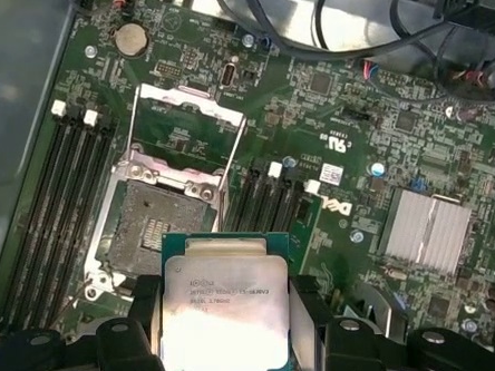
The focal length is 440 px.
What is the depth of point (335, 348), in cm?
10.0
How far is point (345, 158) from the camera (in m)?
0.28
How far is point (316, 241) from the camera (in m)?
0.28
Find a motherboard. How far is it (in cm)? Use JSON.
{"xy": [392, 194], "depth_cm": 27.5}
